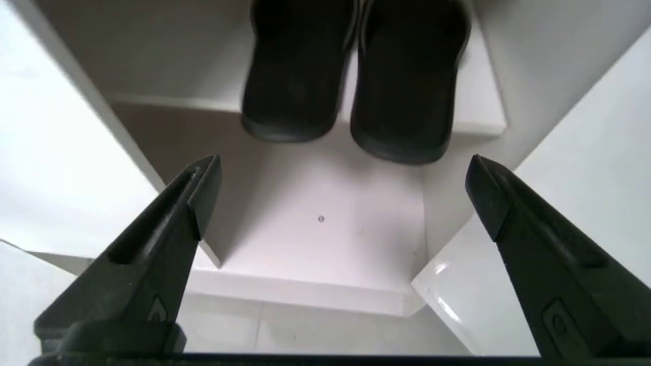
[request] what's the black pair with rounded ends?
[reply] a pair of slippers
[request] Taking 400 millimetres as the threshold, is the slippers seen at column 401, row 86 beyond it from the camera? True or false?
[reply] False.
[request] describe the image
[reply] A gripper with two black fingers faces an open white cabinet where a pair of black slippers hangs over the edge of a shelf above an empty compartment.
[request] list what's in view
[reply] slippers, white cabinet with shelf and open doors, gripper fingers, tiled floor
